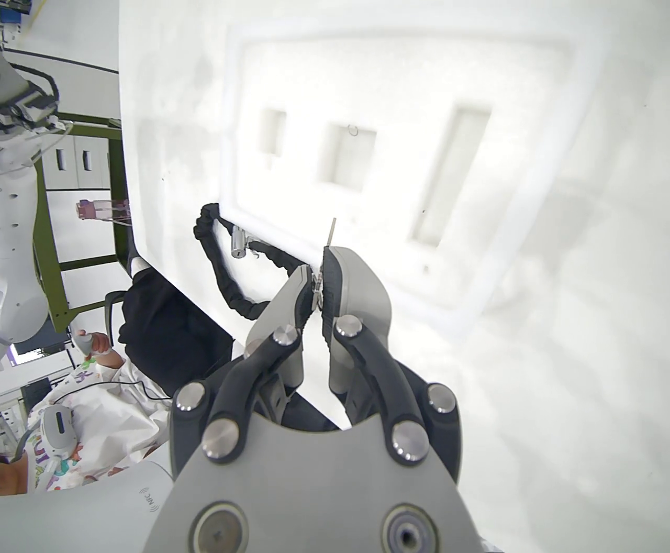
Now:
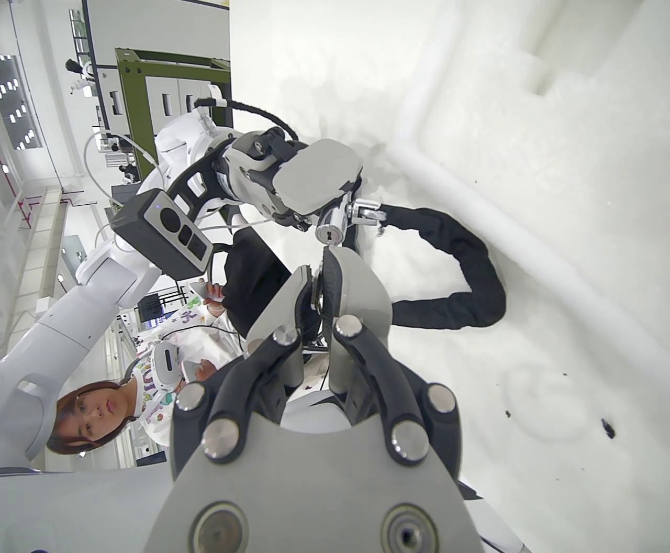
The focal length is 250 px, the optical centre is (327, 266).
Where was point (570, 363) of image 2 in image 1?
hidden
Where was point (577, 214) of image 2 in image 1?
[308, 196]
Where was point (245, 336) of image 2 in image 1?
[145, 371]
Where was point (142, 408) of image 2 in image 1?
[35, 484]
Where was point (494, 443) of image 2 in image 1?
hidden
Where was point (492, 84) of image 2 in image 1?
[263, 137]
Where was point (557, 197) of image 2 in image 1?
[299, 190]
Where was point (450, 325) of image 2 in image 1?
hidden
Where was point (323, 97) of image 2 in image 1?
[193, 149]
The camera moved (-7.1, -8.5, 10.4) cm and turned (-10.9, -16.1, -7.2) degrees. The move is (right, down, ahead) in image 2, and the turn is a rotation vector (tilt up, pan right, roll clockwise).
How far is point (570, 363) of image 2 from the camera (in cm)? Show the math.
In image 1: hidden, so can't triangulate
Depth ~ 16.7 cm
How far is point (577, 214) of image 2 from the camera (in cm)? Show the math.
In image 1: (308, 196)
Lens distortion: too large to triangulate
Depth ~ 11.9 cm
